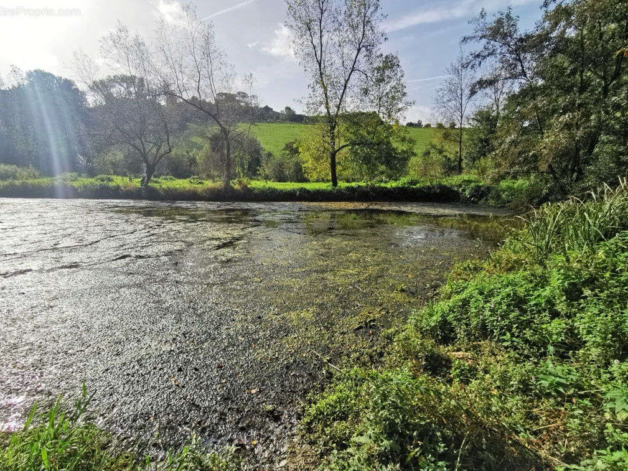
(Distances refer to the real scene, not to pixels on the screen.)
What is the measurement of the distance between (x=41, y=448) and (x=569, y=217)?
7.35 metres

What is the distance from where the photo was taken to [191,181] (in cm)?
2585

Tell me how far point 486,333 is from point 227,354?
278 centimetres

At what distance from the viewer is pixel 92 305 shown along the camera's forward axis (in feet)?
13.7

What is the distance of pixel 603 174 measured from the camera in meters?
10.4

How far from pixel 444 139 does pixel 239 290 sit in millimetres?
32604

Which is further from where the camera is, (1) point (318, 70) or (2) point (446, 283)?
(1) point (318, 70)

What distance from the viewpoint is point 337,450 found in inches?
78.1

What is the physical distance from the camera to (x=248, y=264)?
630 cm

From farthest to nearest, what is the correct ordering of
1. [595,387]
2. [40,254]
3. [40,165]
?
[40,165] → [40,254] → [595,387]

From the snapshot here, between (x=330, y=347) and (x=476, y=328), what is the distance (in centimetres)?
159

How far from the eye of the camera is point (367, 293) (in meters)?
4.72

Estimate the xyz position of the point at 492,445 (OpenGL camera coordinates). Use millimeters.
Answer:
(1112, -1308, -1846)

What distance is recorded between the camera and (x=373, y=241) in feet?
27.7

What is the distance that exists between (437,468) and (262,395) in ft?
4.93

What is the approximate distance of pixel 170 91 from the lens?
20448mm

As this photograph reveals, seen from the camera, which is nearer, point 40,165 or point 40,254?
point 40,254

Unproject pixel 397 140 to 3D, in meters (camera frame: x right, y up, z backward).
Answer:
(6.32, 7.23, -22.26)

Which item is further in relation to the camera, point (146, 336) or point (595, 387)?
point (146, 336)

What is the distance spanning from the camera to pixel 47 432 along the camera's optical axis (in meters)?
1.68

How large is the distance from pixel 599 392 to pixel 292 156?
105 ft

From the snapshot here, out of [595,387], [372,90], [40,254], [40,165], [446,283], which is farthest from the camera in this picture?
[40,165]

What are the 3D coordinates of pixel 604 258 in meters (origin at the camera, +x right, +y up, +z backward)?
(3.36, -0.26, -3.45)
